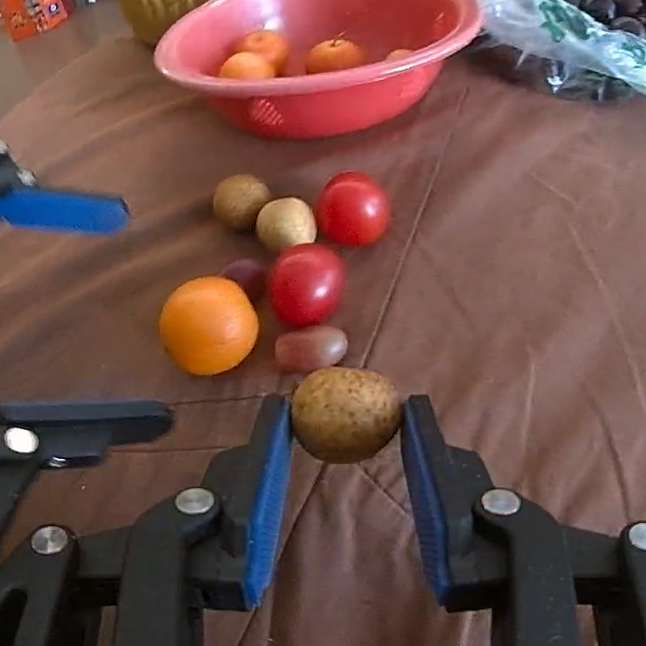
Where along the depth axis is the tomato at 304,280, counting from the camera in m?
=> about 0.176 meters
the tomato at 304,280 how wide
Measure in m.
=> about 0.029 meters
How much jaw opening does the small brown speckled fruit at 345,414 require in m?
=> about 0.026 meters
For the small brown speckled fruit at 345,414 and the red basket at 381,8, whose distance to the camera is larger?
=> the red basket
